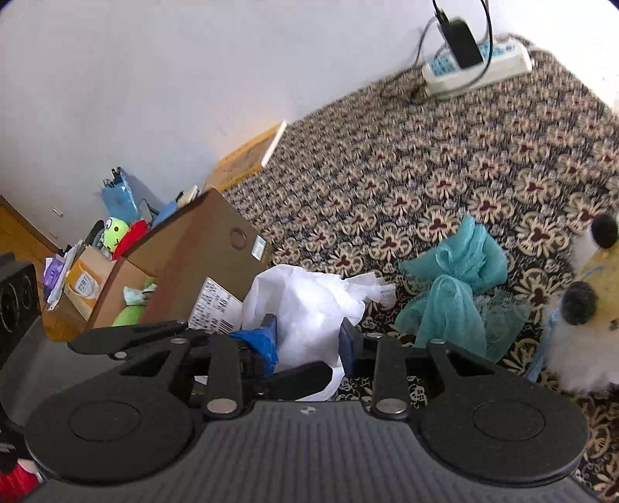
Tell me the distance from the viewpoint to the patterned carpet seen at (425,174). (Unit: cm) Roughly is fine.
28

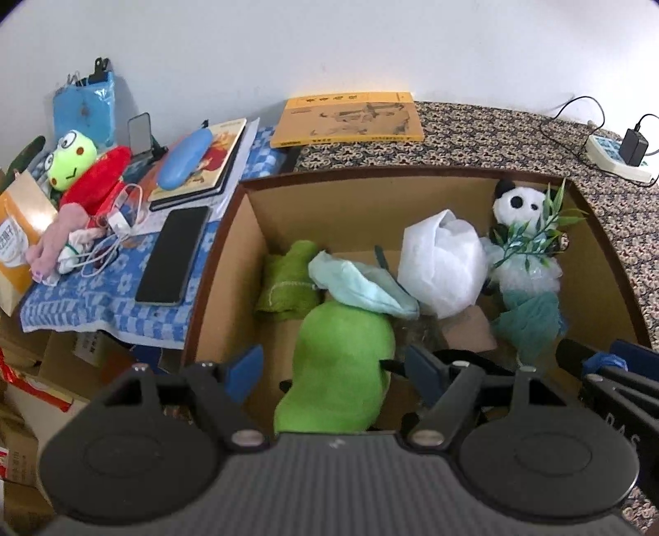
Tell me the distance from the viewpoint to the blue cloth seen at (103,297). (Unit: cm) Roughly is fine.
34

